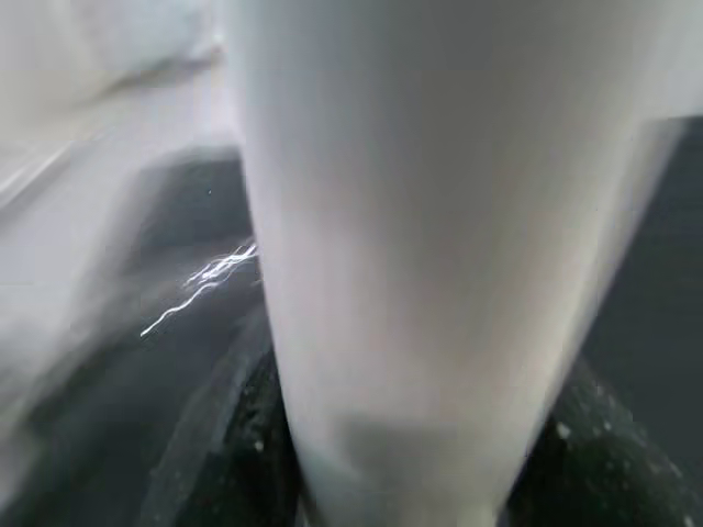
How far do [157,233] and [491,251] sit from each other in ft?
0.93

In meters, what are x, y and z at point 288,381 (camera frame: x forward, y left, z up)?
(0.060, 0.009, -0.017)

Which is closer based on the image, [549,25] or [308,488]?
[549,25]

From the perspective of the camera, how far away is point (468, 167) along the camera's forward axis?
47 mm

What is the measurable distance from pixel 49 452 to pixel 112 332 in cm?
6.2

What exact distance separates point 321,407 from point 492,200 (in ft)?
0.11

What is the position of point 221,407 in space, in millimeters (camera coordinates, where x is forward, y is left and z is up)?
(59, 17, -20)

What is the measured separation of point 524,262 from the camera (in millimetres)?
54

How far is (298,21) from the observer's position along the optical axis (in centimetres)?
4.3

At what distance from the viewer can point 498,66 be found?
0.139 ft

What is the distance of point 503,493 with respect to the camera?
0.06m

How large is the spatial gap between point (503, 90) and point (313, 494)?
0.06m

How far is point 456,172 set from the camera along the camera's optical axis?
4.8cm

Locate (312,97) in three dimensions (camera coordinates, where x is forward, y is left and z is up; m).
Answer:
(0.047, 0.004, 0.017)

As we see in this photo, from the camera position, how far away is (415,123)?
0.04 metres

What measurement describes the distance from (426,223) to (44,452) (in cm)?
19.5

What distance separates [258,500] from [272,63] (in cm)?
5.3

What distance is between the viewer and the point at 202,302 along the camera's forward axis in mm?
229

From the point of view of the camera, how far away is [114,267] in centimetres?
26.6
